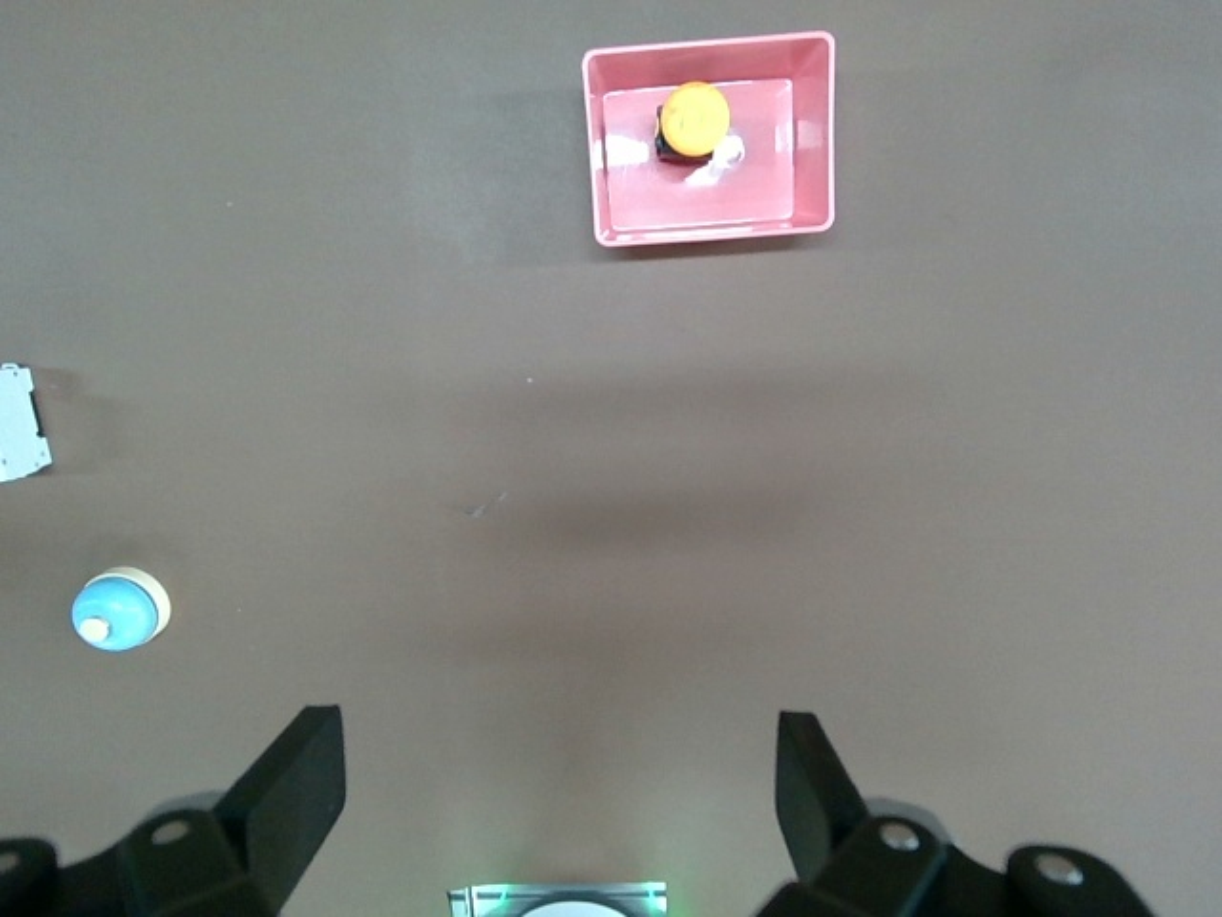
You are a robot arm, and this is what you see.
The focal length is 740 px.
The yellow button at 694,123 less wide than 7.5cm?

yes

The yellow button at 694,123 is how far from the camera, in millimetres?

The yellow button at 694,123 sits about 418mm away.

